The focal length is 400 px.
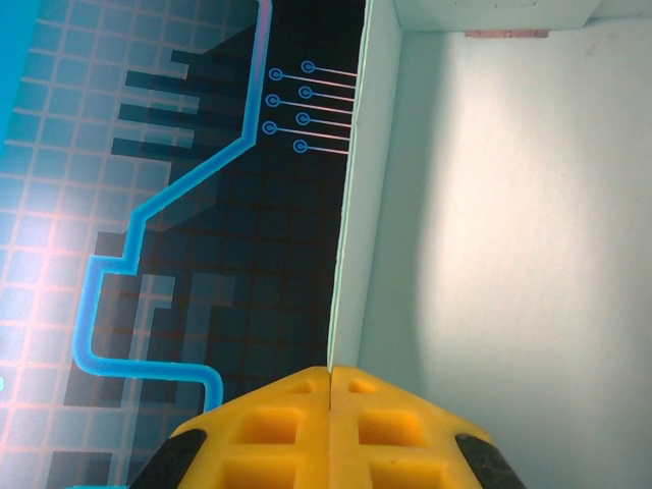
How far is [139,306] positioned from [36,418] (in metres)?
0.14

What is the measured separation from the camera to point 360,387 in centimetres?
8.2

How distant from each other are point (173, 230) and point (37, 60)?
25.0 cm

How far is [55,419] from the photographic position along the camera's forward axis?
0.38m

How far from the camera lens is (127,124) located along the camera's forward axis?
449mm

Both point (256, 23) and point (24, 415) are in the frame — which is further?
point (256, 23)

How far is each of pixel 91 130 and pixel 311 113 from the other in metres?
0.25

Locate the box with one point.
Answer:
(478,255)

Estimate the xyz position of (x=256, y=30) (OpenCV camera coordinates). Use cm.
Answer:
(-8.9, -27.2, 50.1)

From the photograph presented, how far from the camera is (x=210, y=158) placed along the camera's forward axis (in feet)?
1.50

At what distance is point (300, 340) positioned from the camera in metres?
0.43

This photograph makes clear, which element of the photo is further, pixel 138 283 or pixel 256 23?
pixel 256 23

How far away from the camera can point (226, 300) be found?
0.43 m

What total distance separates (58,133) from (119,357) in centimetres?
25.3

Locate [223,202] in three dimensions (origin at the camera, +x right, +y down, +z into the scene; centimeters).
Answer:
(-11.6, -4.7, 45.0)

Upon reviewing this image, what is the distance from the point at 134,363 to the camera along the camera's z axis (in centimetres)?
40.0

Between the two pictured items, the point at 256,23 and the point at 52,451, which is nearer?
the point at 52,451

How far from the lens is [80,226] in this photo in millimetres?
418
